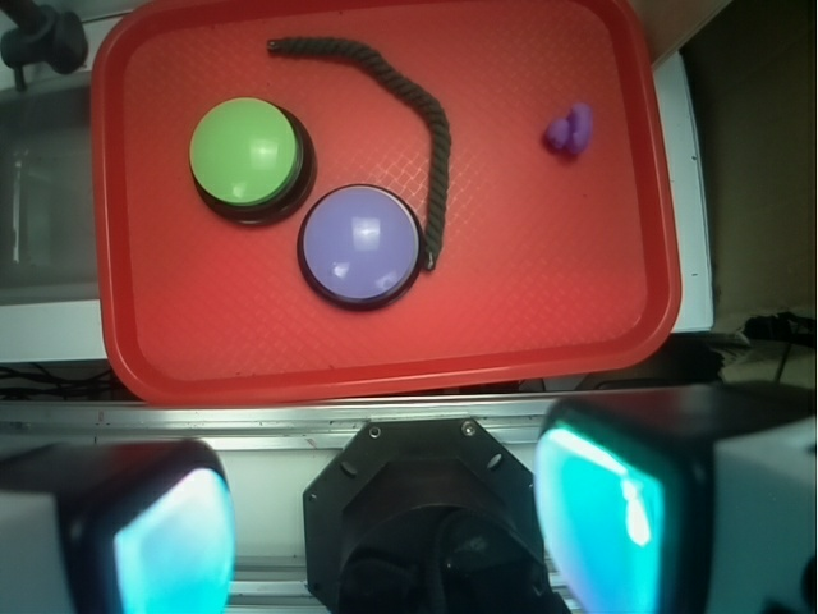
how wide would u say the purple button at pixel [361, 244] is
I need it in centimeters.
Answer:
7.9 centimetres
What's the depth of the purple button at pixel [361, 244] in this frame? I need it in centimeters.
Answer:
27.2 centimetres
